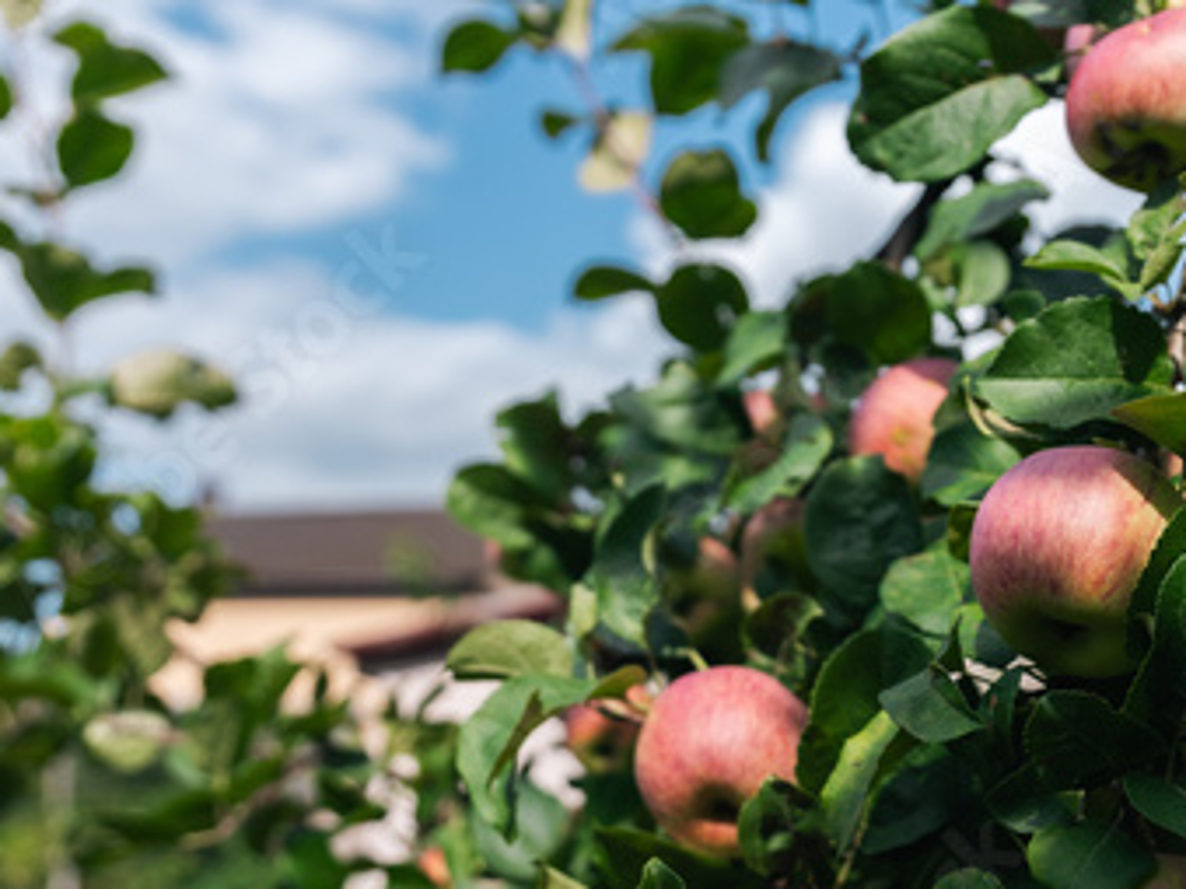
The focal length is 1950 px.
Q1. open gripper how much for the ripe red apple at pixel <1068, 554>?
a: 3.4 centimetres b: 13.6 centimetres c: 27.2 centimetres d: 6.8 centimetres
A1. d

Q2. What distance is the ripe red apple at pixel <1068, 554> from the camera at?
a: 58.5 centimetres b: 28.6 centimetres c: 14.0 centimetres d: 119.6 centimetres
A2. a

